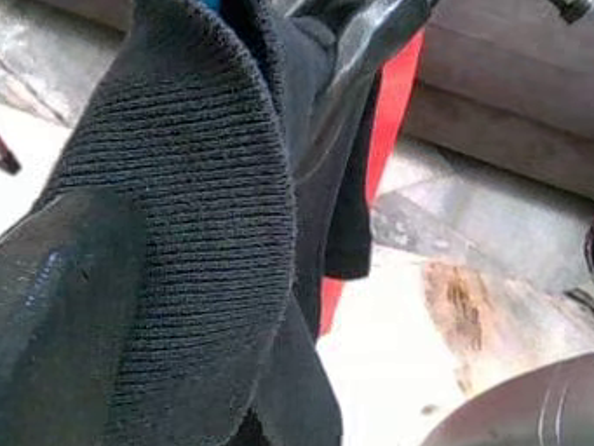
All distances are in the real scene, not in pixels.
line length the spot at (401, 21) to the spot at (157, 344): 5.5 inches
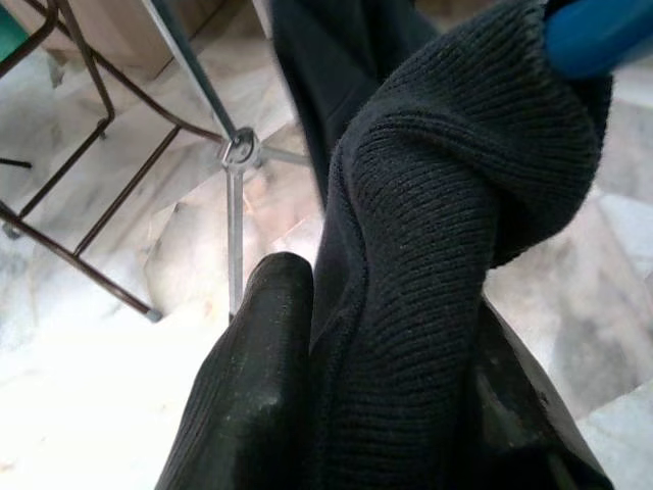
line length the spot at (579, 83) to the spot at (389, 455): 2.3 inches
